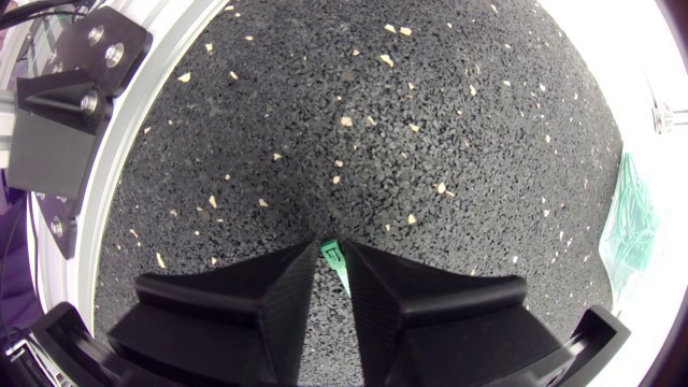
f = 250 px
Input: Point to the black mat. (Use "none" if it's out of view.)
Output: <355, 118>
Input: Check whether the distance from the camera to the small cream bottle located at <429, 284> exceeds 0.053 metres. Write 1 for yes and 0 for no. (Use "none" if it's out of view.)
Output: none
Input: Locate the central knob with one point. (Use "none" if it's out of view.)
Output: none
